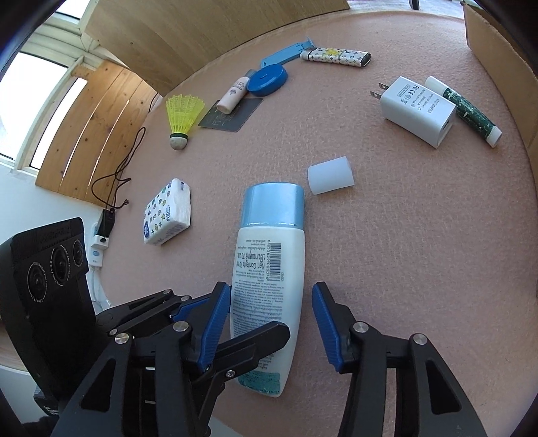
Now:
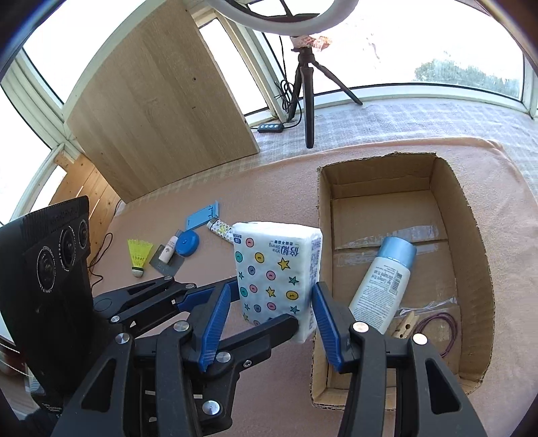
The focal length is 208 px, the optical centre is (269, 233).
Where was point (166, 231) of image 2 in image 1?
[227, 83]
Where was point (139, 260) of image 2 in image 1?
[182, 124]
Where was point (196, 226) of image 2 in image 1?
[279, 62]
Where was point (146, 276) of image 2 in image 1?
[192, 144]
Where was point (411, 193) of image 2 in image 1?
out of view
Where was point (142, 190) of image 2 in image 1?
[185, 72]
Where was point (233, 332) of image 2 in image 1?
[390, 186]
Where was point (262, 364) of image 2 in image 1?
[458, 251]
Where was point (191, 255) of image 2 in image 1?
[274, 92]
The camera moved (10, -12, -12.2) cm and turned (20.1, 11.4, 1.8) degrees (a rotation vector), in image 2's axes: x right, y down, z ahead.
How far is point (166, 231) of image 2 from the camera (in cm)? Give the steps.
Match in image 1: (227, 83)
Lens distortion: too large to triangulate
Estimated depth ≈ 42.1 cm
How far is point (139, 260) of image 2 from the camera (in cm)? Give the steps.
Match in image 1: (182, 124)
Lens distortion: too large to triangulate
Estimated depth ≈ 37.9 cm
